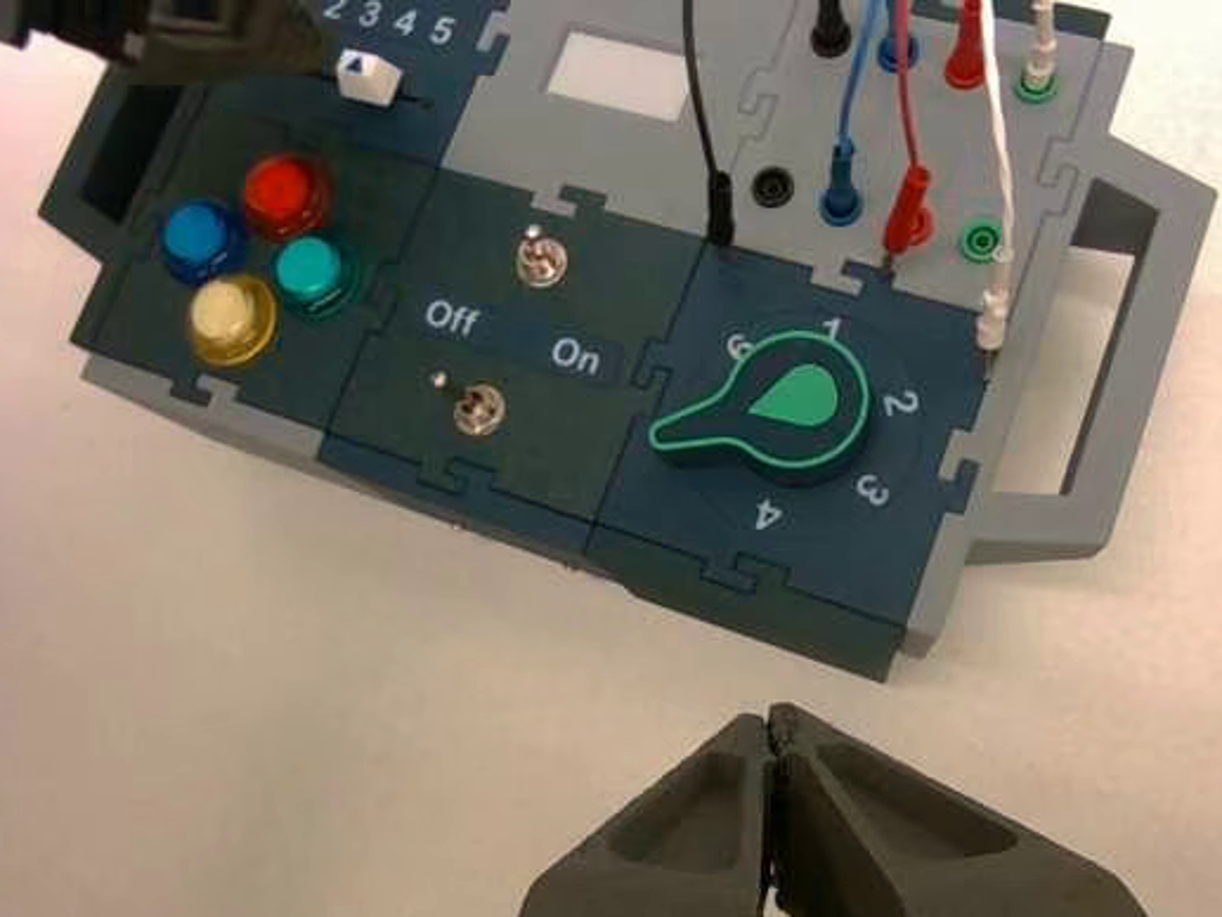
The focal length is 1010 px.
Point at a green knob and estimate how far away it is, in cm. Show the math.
Position in the image: (790, 402)
Edges: (730, 372), (816, 481)
Size in the image = sqrt((816 - 730)^2 + (481 - 372)^2) = 139 px
True size ≈ 4.1 cm
Distance = focal length * true size / size in the image = 1010 * 4.1 / 139 = 29.8 cm
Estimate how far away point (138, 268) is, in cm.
35.9
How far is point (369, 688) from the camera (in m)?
0.41
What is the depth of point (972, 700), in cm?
36.9
